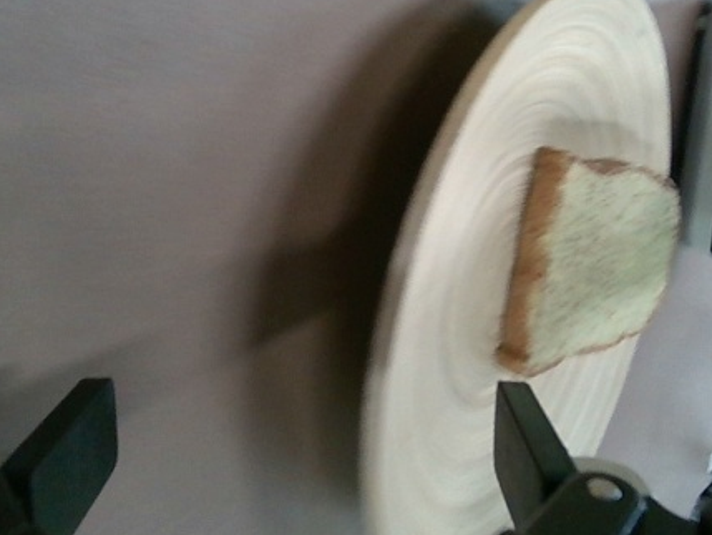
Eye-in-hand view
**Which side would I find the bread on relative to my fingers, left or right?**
Right

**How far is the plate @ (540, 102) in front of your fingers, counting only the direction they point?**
Approximately 12.0 cm

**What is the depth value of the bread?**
Approximately 31.4 cm

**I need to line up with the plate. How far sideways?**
Right: 9.4 cm

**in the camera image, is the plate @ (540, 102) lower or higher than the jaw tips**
Higher

